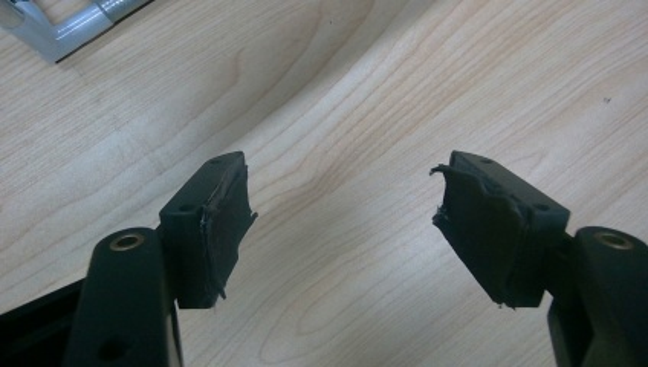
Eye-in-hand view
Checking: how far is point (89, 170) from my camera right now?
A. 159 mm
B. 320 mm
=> A.
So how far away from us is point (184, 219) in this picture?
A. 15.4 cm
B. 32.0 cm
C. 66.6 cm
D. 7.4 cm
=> D.
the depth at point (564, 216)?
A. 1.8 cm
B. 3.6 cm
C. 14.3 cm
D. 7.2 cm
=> D.
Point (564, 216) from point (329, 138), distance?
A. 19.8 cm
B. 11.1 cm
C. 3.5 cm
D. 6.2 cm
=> B.
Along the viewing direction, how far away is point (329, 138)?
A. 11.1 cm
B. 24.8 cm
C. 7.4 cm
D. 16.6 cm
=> D.
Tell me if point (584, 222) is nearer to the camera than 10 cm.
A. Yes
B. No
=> B.
